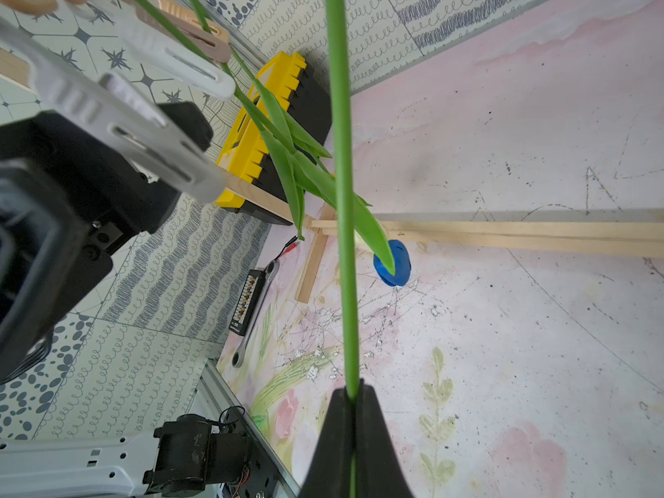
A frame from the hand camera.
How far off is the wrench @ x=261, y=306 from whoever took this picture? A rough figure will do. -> 26 in, roughly.
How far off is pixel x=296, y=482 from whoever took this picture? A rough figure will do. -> 16 in, roughly.
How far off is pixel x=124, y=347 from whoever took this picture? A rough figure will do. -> 25 in, roughly.
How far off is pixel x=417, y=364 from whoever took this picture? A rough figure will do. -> 13 in, roughly.
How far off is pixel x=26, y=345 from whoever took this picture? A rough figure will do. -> 3 in, roughly.
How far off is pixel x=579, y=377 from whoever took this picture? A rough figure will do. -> 9 in, roughly.
